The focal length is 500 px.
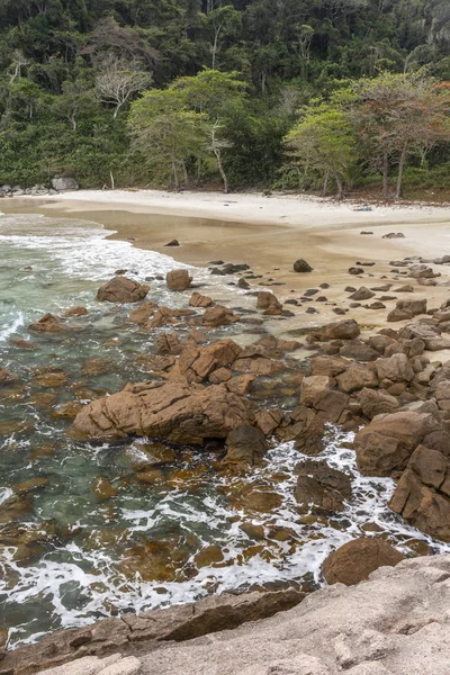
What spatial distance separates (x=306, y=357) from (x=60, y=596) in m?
5.51

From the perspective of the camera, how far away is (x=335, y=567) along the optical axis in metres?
3.80

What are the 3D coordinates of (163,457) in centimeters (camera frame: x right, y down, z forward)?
(-70, 137, 570)

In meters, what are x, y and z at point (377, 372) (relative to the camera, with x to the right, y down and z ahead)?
(2.18, 0.51, 7.15)

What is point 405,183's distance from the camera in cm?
3497

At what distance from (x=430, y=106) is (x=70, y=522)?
31.4 meters

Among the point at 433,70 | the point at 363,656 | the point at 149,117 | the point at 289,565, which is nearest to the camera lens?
the point at 363,656

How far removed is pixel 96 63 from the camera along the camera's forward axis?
192 ft

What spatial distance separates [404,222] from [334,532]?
73.7ft

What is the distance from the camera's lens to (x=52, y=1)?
60.5 m

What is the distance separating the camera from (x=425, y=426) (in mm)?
5160

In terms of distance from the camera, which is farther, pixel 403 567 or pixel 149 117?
pixel 149 117

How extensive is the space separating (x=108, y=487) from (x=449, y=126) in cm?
3423

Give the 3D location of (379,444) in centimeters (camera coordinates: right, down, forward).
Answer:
(163, 113, 526)

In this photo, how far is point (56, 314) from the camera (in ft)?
37.0

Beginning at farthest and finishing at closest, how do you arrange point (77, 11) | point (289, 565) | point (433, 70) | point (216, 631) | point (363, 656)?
point (77, 11)
point (433, 70)
point (289, 565)
point (216, 631)
point (363, 656)

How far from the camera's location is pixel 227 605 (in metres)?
3.19

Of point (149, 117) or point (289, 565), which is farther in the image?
point (149, 117)

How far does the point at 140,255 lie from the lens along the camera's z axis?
17906mm

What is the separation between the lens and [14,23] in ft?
210

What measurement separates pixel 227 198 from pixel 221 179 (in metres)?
8.62

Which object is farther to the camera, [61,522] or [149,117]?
[149,117]

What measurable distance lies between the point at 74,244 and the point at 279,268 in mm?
9705
